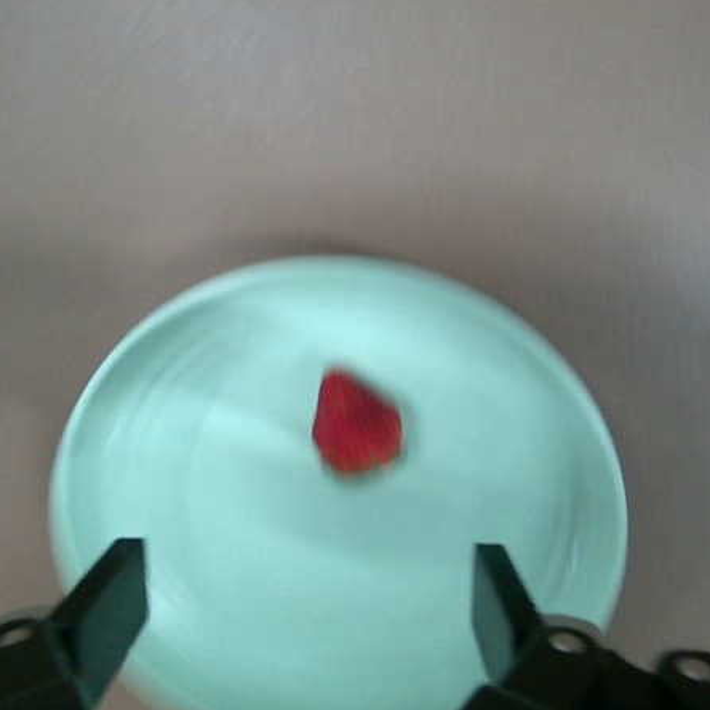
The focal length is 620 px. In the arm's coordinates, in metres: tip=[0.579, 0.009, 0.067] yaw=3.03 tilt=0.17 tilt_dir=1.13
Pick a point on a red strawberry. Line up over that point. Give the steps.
Red strawberry: pixel (355, 430)
Spot straight below the gripper: (331, 466)
Error right in the image ≈ 0.010 m
Error up in the image ≈ 0.025 m
Image right, in the arm's axes = (cos(yaw), sin(yaw)) = (cos(3.03), sin(3.03)) = (-0.994, 0.111)
Image up, in the arm's axes = (-sin(yaw), cos(yaw)) = (-0.111, -0.994)
Move = error right × image right + error up × image up = 0.010 × (-0.994, 0.111) + 0.025 × (-0.111, -0.994) = (-0.013, -0.024) m
New position = tip + move = (0.579, 0.009) + (-0.013, -0.024) = (0.566, -0.015) m
Distance to move = √((-0.013)² + (-0.024)²) = 0.027 m
Lined up before moving (within 0.02 m)? 0.027 ≥ 0.02, so no
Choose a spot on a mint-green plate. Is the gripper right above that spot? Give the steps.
Mint-green plate: pixel (309, 594)
Spot straight below the gripper: (331, 466)
Error right in the image ≈ -0.011 m
Error up in the image ≈ -0.058 m
Image right, in the arm's axes = (cos(yaw), sin(yaw)) = (cos(3.03), sin(3.03)) = (-0.994, 0.111)
Image up, in the arm's axes = (-sin(yaw), cos(yaw)) = (-0.111, -0.994)
Move = error right × image right + error up × image up = -0.011 × (-0.994, 0.111) + (-0.058) × (-0.111, -0.994) = (0.017, 0.056) m
New position = tip + move = (0.579, 0.009) + (0.017, 0.056) = (0.596, 0.065) m
Distance to move = √(0.017² + 0.056²) = 0.059 m
Lined up (within 0.02 m)? 0.059 ≥ 0.02, so no
